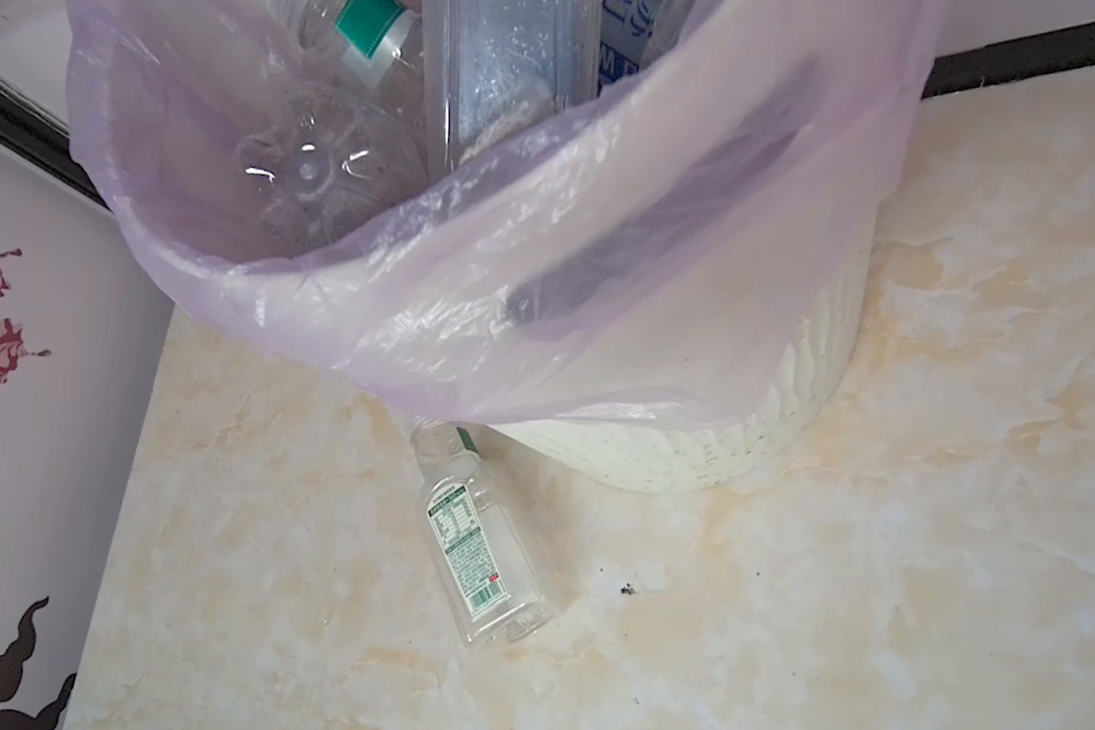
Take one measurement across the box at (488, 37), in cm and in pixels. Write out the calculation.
Real size ≈ 5.8 cm
Edges: (422, 37), (600, 37)
Size in pixels = 600 - 422 = 178 px
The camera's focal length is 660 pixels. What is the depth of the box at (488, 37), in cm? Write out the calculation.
Depth = focal length · real size / size in pixels = 660 · 5.8 / 178 = 21.5 cm
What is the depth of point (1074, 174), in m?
0.344
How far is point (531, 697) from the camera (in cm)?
41.5
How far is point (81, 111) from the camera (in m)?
0.230
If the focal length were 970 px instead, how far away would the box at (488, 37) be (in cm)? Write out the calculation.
Depth = focal length · real size / size in pixels = 970 · 5.8 / 178 = 31.6 cm
